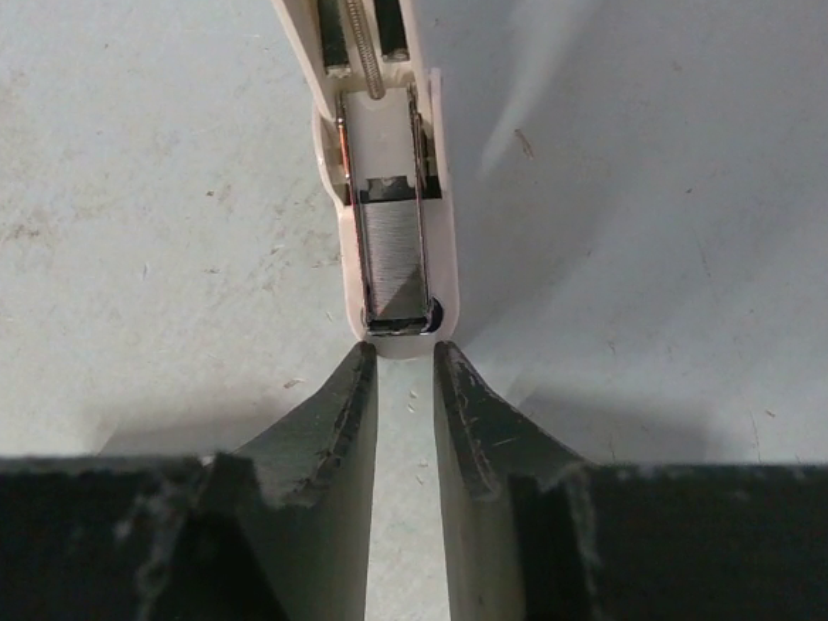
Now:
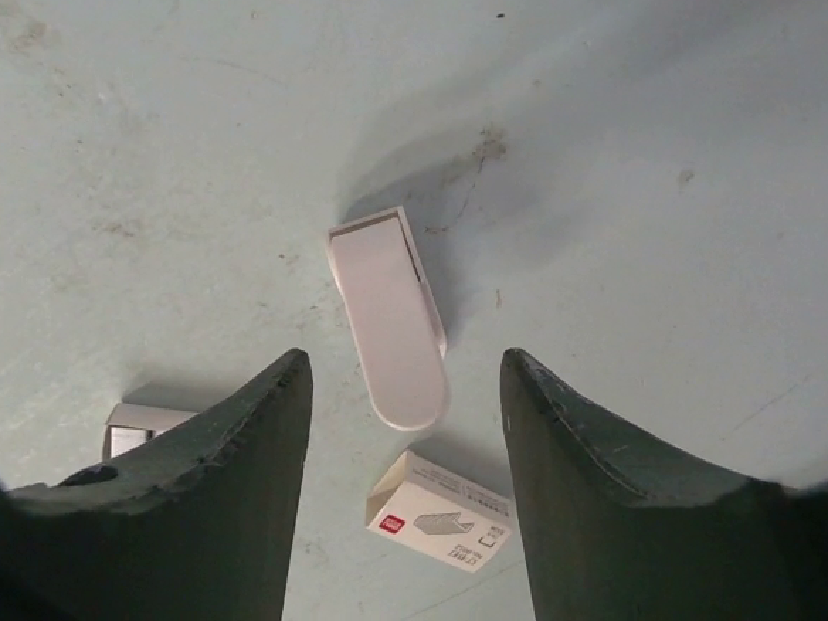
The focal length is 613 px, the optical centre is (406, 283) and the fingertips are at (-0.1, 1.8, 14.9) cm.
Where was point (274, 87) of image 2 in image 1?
out of view
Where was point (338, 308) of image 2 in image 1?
[306, 240]
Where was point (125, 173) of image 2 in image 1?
[10, 158]
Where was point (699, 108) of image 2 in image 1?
out of view
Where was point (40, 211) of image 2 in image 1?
out of view
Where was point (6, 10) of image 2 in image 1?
out of view
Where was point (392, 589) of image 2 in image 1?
out of view
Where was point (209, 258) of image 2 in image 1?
[128, 230]
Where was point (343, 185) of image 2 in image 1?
[249, 66]
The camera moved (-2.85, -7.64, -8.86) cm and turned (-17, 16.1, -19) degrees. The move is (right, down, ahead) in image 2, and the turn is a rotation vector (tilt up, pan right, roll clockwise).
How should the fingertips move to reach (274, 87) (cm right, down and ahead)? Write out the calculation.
Same point in image 1: out of view, so can't triangulate
Depth ≈ 18.8 cm
Right of the camera = (x - centre x) * depth / focal length = (274 - 406) * 18.8 / 613 = -4.0 cm
Down from the camera = (y - centre y) * depth / focal length = (87 - 283) * 18.8 / 613 = -6.0 cm
From the fingertips = (right, down, depth) - fingertips = (-4.0, -6.0, 18.8) - (-0.1, 1.8, 14.9) = (-3.9, -7.8, 3.9) cm
Between the fingers? no
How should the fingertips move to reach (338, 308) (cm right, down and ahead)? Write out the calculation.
Same point in image 1: (306, 240)
Lens distortion: small
Corrected for the turn = (306, 240) rotated by (17, -16.1, 19) degrees = (159, -32)
Shift in y = -32 - 308 = -340 px
Pixels from centre = -32 - 283 = -315 px
Depth = (focal length * move down - pixels from centre * move ahead) / shift = (613 * (-7.64) - (-315) * (-8.86)) / (-340) = (-4683.32 - 2790.9) / (-340) = -7474.22 / (-340) = 22.0 cm
Right of the camera = (x - centre x) * depth / focal length = (338 - 406) * 22.0 / 613 = -2.4 cm
Down from the camera = (y - centre y) * depth / focal length = (308 - 283) * 22.0 / 613 = 0.9 cm
From the fingertips = (right, down, depth) - fingertips = (-2.4, 0.9, 22.0) - (-0.1, 1.8, 14.9) = (-2.3, -0.9, 7.1) cm
Between the fingers? no
